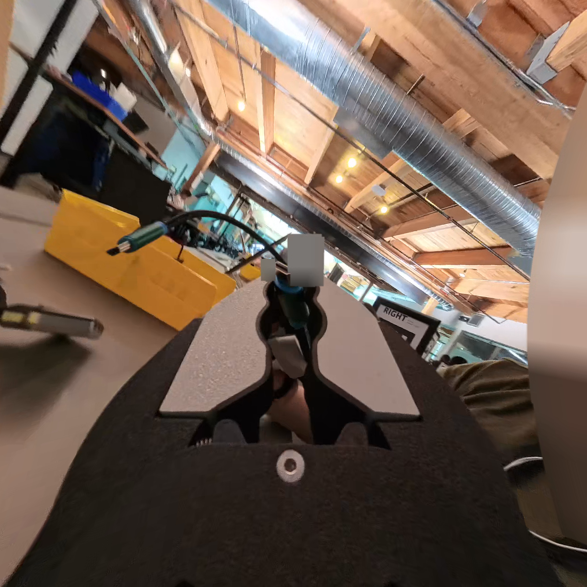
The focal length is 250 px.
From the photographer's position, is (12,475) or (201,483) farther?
(12,475)

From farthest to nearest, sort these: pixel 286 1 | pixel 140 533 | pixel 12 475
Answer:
pixel 286 1, pixel 12 475, pixel 140 533

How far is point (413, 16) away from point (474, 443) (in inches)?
109.36

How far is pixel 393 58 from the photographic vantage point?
2648mm

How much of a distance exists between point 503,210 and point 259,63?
3535 mm

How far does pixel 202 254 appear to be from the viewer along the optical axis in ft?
6.342

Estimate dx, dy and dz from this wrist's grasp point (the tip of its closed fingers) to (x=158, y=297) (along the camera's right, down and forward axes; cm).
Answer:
(-22.5, 1.4, 26.9)

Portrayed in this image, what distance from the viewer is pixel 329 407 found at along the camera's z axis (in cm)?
7.0

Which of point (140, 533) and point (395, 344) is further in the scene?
point (395, 344)

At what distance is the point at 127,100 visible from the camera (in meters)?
1.970

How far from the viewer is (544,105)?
191.0 cm

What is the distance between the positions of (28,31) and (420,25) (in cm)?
530.9

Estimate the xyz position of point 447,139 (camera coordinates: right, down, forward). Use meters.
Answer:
(1.433, -1.430, 2.288)

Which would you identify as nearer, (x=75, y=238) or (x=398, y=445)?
(x=398, y=445)

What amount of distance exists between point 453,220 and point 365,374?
14.382 feet

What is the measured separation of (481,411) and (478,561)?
35.1 cm

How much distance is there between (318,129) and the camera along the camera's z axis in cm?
449.8

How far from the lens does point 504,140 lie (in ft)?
6.910

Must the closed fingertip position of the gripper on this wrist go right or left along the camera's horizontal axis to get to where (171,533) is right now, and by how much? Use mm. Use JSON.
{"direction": "left", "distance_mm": 19}

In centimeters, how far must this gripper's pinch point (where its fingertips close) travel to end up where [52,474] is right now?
18.9

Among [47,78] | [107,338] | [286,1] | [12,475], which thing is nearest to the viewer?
[12,475]

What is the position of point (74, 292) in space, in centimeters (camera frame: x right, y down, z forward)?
(-30.7, -0.2, 34.5)

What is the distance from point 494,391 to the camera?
309 millimetres

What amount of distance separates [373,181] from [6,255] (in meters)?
5.450

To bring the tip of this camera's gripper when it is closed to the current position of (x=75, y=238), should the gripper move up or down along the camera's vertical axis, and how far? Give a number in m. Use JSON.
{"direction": "up", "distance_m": 0.080}

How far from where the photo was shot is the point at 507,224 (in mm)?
2604

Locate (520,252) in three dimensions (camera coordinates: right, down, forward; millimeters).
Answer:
(2639, -471, 2863)
